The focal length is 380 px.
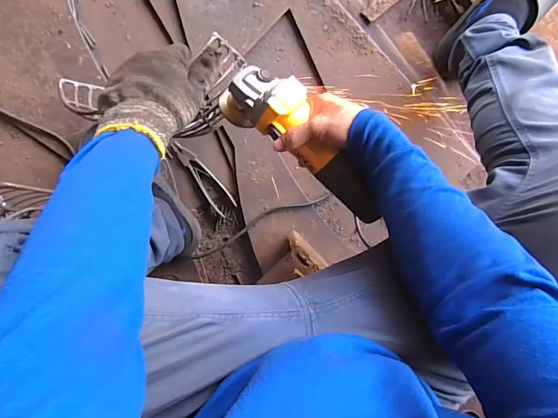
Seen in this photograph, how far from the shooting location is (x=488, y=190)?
43.1 centimetres

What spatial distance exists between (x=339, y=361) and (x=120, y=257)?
0.190 meters

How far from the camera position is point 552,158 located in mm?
411

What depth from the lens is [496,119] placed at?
20.02 inches

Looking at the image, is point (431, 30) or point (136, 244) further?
point (431, 30)

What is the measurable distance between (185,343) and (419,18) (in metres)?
0.705

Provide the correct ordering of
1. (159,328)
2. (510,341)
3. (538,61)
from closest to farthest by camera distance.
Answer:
(510,341), (159,328), (538,61)

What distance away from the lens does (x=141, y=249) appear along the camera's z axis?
318 mm

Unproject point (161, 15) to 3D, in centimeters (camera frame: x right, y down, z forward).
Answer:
(-20.6, -33.8, 67.0)

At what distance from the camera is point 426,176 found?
0.403 metres

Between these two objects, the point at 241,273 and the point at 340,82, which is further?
the point at 241,273

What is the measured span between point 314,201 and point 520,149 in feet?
1.189

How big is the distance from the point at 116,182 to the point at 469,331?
0.317 metres

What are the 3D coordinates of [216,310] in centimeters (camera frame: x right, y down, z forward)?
(-6.3, 10.3, 38.9)

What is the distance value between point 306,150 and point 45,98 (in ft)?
1.644

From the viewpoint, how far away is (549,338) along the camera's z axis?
27.2cm

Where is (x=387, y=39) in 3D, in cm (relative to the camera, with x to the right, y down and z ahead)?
(19.8, -30.9, 69.9)

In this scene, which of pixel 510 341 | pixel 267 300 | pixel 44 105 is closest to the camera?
pixel 510 341

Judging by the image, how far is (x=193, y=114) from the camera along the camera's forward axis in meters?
0.451

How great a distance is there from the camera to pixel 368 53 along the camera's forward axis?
26.99 inches

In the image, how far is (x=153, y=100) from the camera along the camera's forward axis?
0.418m

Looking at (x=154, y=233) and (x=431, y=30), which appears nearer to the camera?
(x=154, y=233)

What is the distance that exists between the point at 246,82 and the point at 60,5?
1.349 ft
